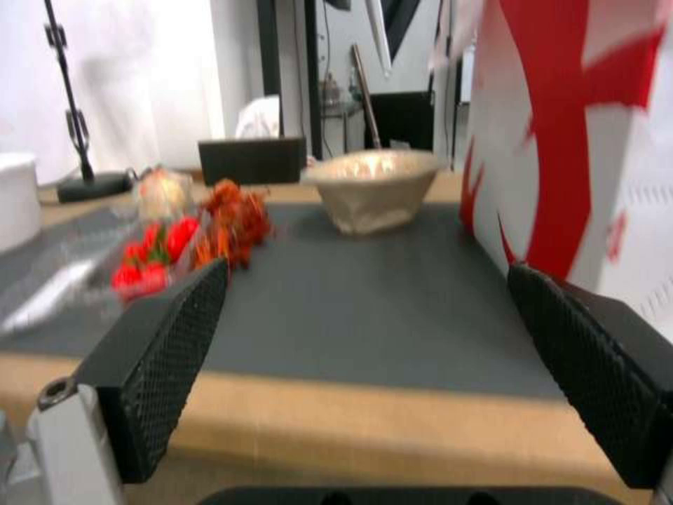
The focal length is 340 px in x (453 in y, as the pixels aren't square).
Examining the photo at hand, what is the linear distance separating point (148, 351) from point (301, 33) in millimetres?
1402

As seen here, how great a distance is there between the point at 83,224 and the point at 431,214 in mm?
606

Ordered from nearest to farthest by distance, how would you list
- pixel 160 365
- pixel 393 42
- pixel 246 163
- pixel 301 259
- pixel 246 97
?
1. pixel 160 365
2. pixel 301 259
3. pixel 246 163
4. pixel 246 97
5. pixel 393 42

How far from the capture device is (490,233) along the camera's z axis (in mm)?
355

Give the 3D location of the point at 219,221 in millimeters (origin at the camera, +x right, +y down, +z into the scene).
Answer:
(-161, -33, 459)

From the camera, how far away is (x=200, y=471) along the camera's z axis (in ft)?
0.753

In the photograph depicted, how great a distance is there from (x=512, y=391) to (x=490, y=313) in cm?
8.1

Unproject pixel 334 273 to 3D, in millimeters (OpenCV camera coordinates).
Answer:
(-4, 16, 382)

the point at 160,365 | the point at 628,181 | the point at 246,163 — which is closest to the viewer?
the point at 160,365

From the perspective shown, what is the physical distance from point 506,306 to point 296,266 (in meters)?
0.223

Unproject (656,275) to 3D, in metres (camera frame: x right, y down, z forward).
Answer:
(0.184, 0.009, 0.197)

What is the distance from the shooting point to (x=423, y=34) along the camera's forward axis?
2.571 meters

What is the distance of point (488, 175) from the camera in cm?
34.0

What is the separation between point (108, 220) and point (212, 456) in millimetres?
539

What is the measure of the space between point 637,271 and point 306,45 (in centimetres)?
137.9

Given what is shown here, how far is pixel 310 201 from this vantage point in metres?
0.638

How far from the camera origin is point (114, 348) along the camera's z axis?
0.076m

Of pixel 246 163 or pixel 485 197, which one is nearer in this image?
pixel 485 197

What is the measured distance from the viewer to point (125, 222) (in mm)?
593

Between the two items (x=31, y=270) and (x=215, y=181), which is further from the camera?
(x=215, y=181)

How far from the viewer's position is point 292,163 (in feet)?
2.489

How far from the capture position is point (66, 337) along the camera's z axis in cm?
30.6

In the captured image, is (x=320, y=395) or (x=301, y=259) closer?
(x=320, y=395)
